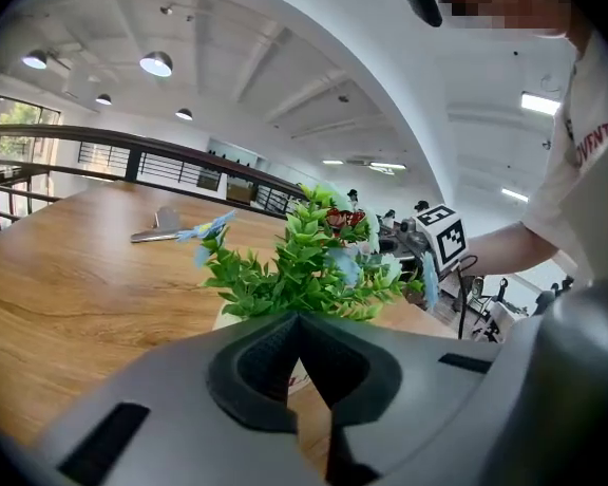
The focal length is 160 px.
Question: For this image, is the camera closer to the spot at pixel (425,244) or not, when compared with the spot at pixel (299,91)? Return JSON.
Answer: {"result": true}

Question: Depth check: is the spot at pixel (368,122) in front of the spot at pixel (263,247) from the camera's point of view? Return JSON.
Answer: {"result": false}

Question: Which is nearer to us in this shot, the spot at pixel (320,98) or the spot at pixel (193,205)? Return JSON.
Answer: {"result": "spot at pixel (193,205)"}

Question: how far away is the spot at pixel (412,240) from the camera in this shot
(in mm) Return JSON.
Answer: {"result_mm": 227}

